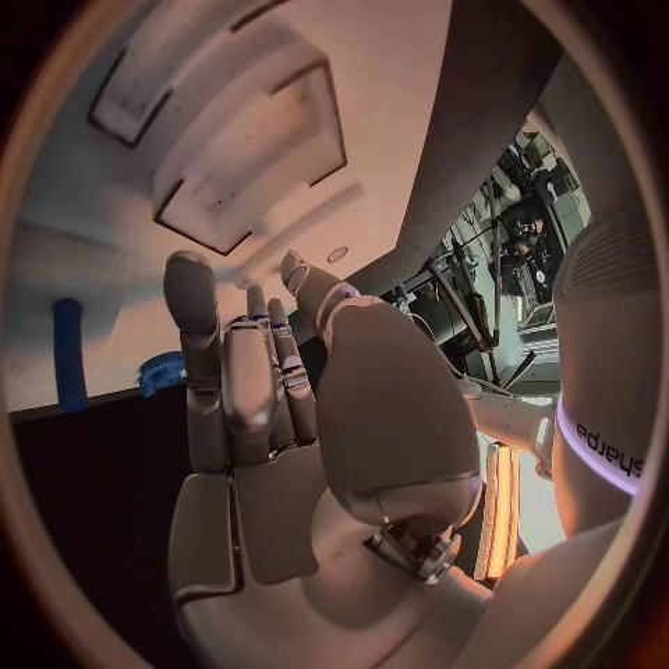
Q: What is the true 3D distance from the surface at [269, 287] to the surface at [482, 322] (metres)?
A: About 0.743 metres, straight-line.
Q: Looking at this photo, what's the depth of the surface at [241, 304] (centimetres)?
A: Roughly 17.2 centimetres.
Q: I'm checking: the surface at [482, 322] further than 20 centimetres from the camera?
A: Yes
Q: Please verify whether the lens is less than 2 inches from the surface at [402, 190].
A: No
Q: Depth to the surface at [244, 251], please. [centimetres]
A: The camera is 11.5 centimetres from the surface at [244, 251].
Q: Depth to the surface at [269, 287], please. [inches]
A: About 6.6 inches.
